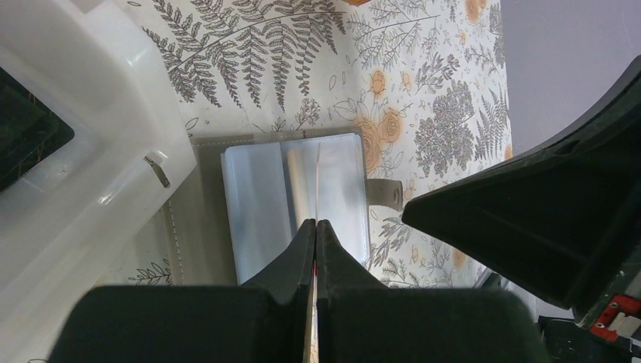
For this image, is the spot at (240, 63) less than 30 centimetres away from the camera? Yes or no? yes
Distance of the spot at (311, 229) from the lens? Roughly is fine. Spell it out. thirteen centimetres
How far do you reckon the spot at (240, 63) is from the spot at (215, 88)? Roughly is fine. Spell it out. two centimetres
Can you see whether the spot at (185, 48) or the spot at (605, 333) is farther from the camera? the spot at (185, 48)
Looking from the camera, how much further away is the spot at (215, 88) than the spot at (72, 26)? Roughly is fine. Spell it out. ten centimetres
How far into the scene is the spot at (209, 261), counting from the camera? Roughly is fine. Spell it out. seventeen centimetres
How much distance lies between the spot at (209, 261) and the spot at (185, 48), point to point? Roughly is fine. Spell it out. eleven centimetres
